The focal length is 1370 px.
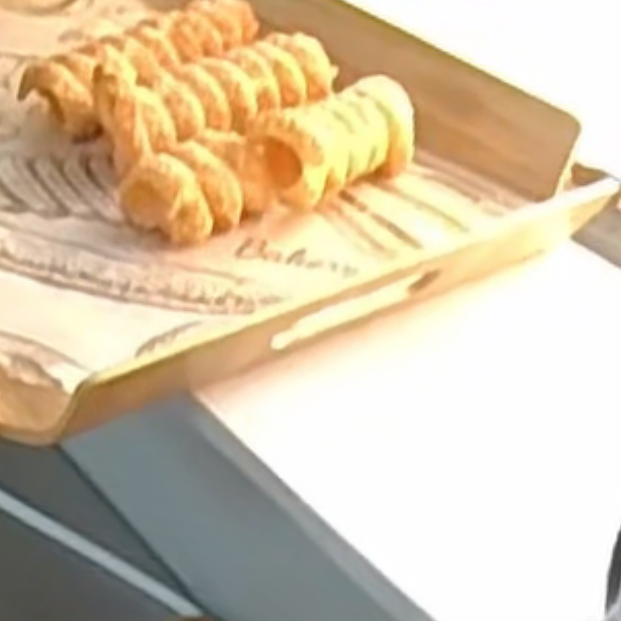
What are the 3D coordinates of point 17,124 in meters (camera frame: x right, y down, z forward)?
(-0.143, -0.090, 0.655)

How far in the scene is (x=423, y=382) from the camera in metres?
0.533

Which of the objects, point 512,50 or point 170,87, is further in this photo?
point 512,50

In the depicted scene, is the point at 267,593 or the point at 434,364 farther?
the point at 267,593

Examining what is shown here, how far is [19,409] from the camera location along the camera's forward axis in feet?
1.565

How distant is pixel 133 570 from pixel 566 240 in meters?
0.365

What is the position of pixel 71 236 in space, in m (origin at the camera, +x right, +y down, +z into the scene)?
(-0.102, -0.032, 0.580)

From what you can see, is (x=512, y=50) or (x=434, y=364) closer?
(x=434, y=364)

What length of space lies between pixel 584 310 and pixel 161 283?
174mm

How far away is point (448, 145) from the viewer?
67.3 centimetres

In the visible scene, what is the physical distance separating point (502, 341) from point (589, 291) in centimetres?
5.0

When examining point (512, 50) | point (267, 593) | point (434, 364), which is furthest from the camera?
point (512, 50)

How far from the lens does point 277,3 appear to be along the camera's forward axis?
28.97 inches

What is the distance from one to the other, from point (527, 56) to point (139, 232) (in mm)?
364

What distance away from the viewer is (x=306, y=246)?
1.930 ft

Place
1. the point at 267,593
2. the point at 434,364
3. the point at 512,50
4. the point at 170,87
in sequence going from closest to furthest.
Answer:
the point at 434,364 → the point at 170,87 → the point at 267,593 → the point at 512,50

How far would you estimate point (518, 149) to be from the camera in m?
0.641

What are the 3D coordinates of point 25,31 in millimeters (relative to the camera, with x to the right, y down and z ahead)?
(-159, -156, 751)

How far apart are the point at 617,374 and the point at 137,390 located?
198 millimetres

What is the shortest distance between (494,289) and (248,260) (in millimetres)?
103

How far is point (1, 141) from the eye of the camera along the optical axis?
641mm

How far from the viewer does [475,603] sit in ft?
1.436

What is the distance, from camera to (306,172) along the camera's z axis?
0.586m
